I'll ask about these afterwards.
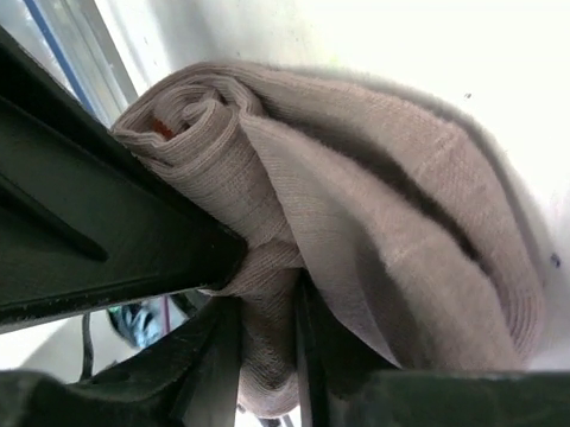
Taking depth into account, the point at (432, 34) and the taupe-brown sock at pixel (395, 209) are 0.029 m apart.
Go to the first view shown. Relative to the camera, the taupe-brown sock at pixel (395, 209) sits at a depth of 0.082 m.
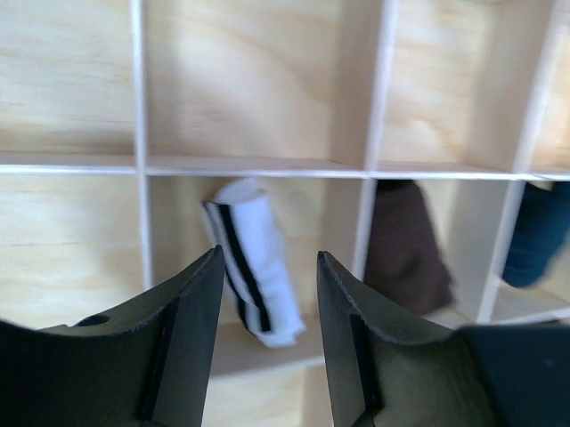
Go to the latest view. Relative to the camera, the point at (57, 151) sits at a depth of 0.172 m.
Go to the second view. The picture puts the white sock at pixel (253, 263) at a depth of 0.180 m.
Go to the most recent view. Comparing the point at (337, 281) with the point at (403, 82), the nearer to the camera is the point at (337, 281).
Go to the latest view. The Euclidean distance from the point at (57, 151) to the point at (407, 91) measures 0.209 m.
